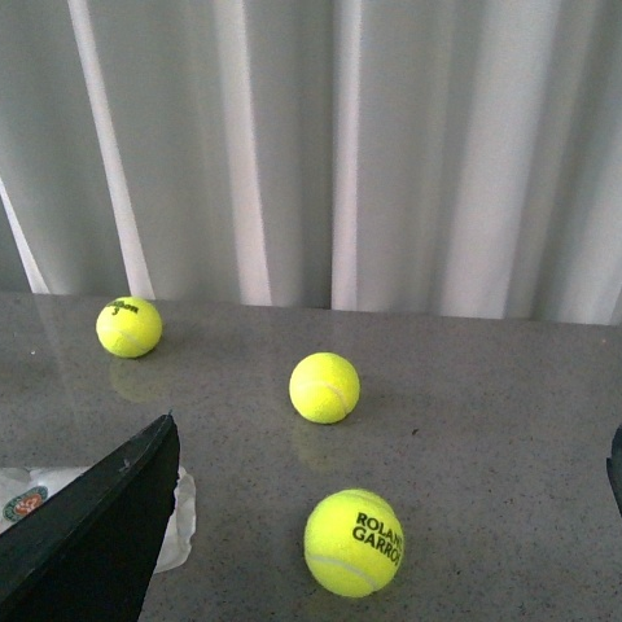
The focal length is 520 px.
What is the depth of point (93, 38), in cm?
52.5
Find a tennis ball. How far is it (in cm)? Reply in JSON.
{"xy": [353, 538], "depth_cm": 32.3}
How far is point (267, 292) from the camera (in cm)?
69.3
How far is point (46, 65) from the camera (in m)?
0.583
